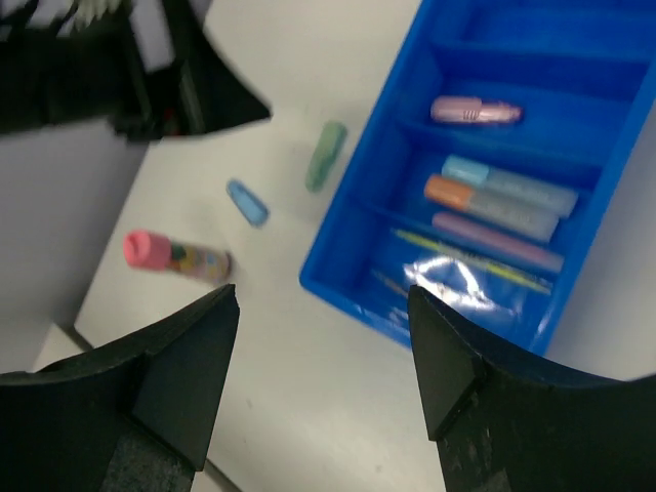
| depth of the spot at (455, 362) (centimeters) | 8.7 |
| the thin yellow stick seen at (472, 262) z-depth (centimeters) | 35.2 |
| depth of the spot at (489, 270) (centimeters) | 34.5 |
| sensor-to-spot at (466, 249) distance (centimeters) | 35.4 |
